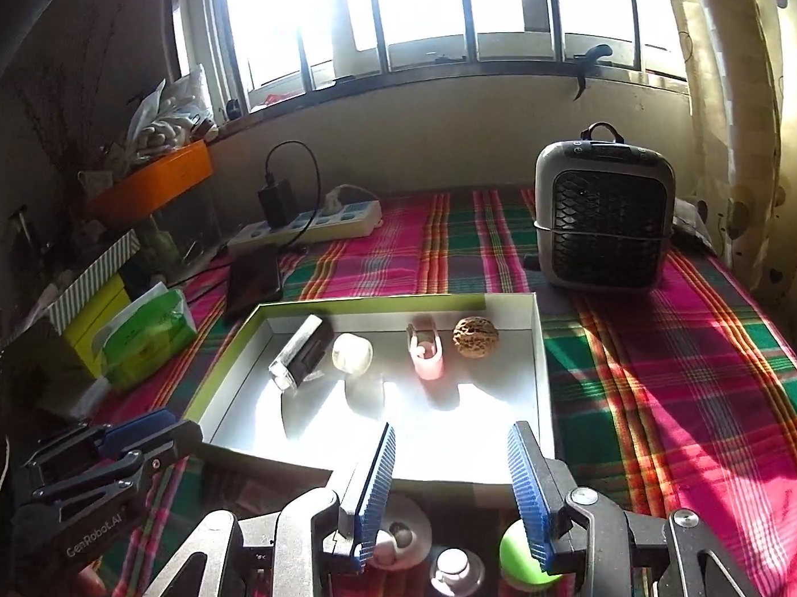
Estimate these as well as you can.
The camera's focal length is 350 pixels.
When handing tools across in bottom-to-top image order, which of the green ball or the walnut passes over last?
The walnut

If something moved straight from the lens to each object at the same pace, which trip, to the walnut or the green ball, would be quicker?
The green ball

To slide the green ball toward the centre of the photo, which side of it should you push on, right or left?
Right

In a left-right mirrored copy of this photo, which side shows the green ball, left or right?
Left

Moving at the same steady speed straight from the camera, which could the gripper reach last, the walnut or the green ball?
The walnut

